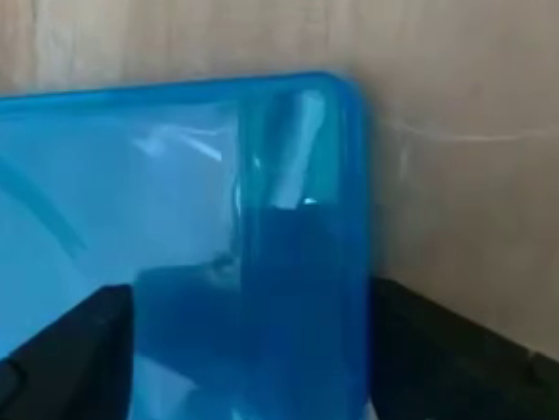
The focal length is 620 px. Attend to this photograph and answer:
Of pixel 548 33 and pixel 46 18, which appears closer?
pixel 548 33

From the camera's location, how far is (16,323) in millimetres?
119

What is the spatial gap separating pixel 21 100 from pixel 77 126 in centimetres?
1.5

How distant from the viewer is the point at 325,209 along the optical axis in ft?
0.320

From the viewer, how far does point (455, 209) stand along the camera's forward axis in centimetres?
10.4

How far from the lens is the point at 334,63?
4.02 inches

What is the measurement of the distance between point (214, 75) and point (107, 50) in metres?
0.023

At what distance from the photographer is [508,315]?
10.7 centimetres

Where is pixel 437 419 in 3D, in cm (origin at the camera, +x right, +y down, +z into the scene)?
(2.0, 2.7, 8.4)

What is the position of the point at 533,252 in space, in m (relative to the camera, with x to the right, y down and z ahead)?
(0.038, 0.006, 0.103)

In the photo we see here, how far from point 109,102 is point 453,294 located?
67 millimetres

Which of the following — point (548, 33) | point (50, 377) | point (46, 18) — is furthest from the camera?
point (46, 18)

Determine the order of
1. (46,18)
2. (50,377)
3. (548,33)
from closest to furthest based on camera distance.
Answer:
(50,377)
(548,33)
(46,18)

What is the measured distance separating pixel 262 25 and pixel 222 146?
0.022 metres

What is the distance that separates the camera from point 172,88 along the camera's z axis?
101mm

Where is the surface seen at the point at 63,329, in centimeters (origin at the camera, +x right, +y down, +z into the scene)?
(-3.0, 1.6, 8.2)

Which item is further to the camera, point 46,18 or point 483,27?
point 46,18

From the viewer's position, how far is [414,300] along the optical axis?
0.323 ft

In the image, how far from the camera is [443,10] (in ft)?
0.310

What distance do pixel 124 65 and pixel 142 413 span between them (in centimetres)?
6.6

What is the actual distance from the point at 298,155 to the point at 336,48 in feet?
0.064

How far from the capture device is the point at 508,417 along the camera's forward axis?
7.0 cm
